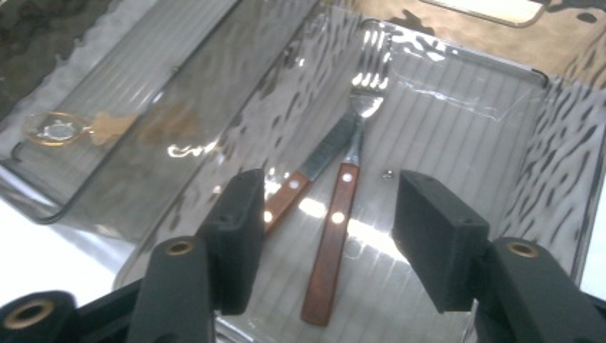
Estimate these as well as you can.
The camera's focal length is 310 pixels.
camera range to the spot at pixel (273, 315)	18.4 cm
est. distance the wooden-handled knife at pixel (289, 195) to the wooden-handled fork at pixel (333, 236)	4.0 cm
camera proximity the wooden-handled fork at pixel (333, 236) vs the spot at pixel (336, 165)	the wooden-handled fork at pixel (333, 236)
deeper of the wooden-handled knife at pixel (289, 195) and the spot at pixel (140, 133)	the wooden-handled knife at pixel (289, 195)
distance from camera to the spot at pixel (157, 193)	19.2 cm
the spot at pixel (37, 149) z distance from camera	24.5 cm
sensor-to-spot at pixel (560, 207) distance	13.9 cm
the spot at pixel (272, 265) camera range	19.5 cm
